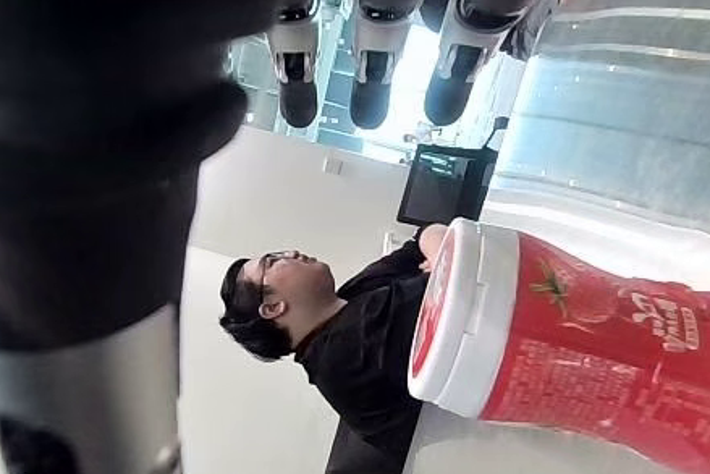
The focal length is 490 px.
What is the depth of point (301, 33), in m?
0.16
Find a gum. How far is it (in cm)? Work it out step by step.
Position in the image: (602, 340)
Opposite edges: (585, 436), (631, 279)
Span in pixels = √((631 - 585)² + (436 - 279)²) = 164 px
Actual span ≈ 4.9 cm
Distance = focal length · actual span / span in pixels = 490 · 4.9 / 164 = 14.6 cm
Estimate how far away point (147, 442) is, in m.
0.07
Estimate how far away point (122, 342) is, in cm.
6.3
